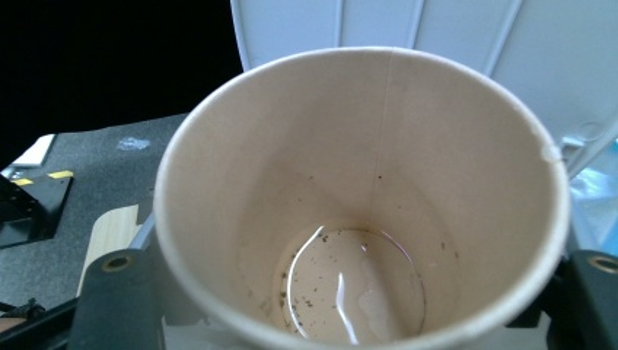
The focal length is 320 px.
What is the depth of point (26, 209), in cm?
125.2
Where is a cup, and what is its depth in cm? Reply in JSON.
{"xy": [365, 181], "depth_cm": 16.0}
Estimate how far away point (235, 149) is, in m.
0.104
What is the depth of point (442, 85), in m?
0.094
